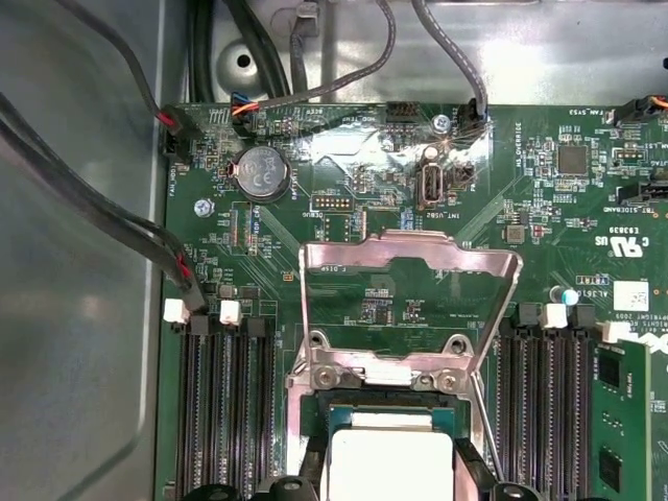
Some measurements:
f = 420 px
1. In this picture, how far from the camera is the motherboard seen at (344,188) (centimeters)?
Its depth is about 16.6 cm.
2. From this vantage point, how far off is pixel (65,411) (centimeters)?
Approximately 11.6 cm.
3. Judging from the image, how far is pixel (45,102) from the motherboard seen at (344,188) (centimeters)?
Around 10.0 cm.
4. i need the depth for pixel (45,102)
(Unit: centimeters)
Around 10.5 cm.
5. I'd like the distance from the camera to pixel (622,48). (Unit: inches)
Close to 7.0 in.
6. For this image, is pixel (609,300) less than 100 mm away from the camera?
no
